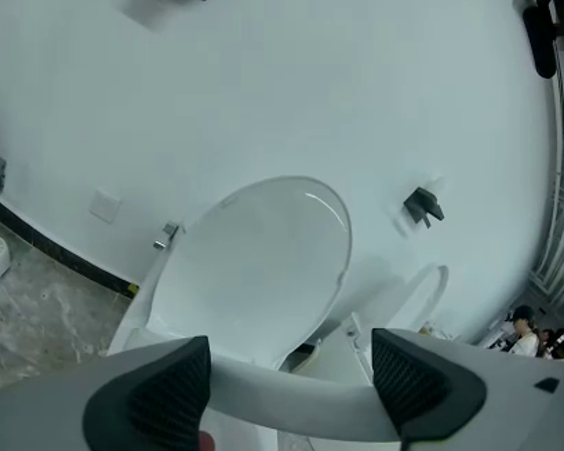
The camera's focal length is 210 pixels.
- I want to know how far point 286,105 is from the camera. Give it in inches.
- 21.3 in
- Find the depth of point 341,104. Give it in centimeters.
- 56.5 cm
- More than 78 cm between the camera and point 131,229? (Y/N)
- N
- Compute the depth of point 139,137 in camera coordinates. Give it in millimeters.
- 492 mm
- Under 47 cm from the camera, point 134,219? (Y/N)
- N
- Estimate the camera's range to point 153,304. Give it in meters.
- 0.334 m
